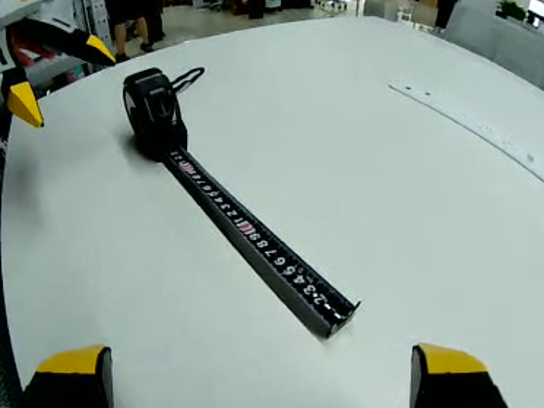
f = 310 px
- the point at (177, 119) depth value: 296 millimetres.
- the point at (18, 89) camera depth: 193 millimetres.
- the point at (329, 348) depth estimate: 178 millimetres.
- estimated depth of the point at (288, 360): 173 millimetres.
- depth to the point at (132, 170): 300 millimetres.
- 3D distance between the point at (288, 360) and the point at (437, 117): 391 millimetres.
